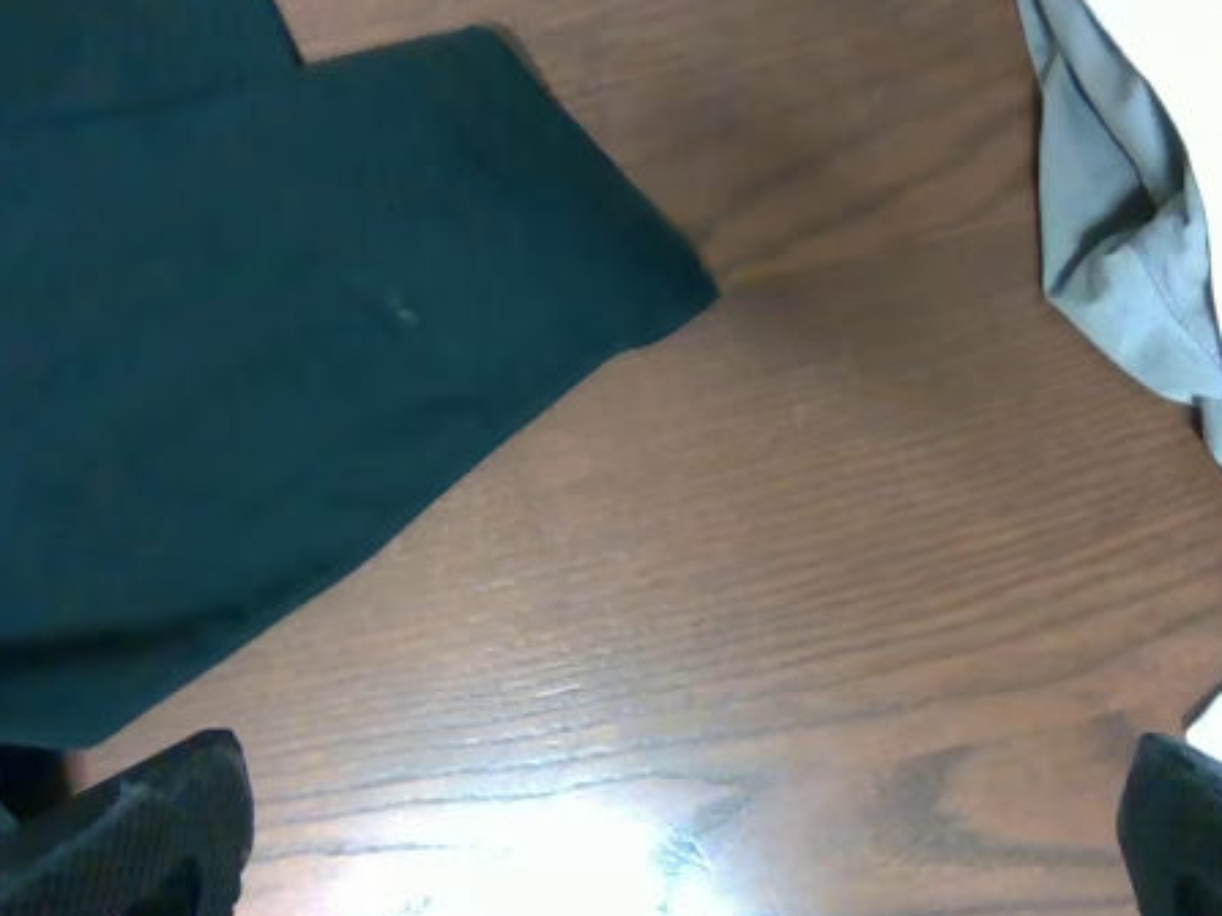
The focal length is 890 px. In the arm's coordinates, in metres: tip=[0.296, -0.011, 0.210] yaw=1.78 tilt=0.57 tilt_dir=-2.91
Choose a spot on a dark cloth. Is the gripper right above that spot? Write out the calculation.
Dark cloth: at (225, 274)
Spot straight below the gripper: (693, 668)
Gap right in the picture ~ -0.176 m
Gap up in the picture ~ 0.144 m
Picture right, in the arm's axes = (cos(yaw), sin(yaw)) = (cos(1.78), sin(1.78)) = (-0.208, 0.978)
Picture up, in the arm's axes = (-sin(yaw), cos(yaw)) = (-0.978, -0.208)
Move = gap right * picture right + gap up * picture up = -0.176 * (-0.208, 0.978) + 0.144 * (-0.978, -0.208) = (-0.104, -0.202) m
Goal = tip + move = (0.296, -0.011) + (-0.104, -0.202) = (0.192, -0.213) m
Length of the move = sqrt((-0.104)**2 + (-0.202)**2) = 0.227 m
Lined up (within 0.02 m)? 0.227 >= 0.02, so no
